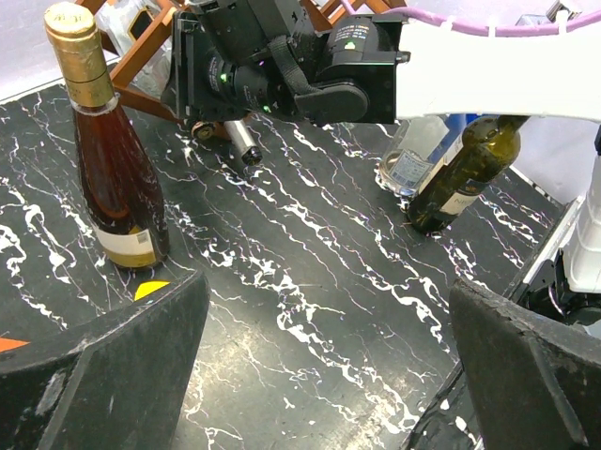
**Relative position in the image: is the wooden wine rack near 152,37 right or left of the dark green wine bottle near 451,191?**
Left

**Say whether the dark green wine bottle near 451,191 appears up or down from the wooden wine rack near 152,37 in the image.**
Down

